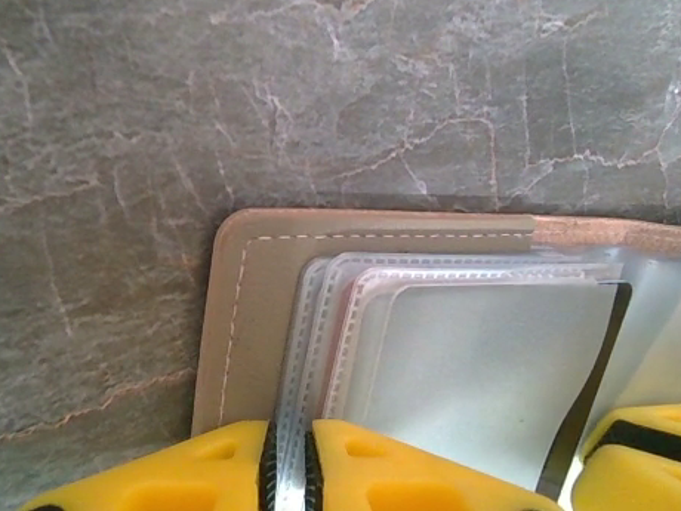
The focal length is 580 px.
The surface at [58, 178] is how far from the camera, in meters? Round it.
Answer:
Around 0.07 m.
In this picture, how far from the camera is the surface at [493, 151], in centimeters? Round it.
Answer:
I'd estimate 10 cm.
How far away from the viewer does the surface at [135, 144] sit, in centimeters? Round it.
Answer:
Its depth is about 7 cm.
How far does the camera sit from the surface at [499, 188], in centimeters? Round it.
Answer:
The surface at [499, 188] sits about 10 cm away.
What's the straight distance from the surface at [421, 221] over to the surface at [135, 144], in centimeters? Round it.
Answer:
Around 5 cm.
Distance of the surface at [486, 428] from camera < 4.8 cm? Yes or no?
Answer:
no
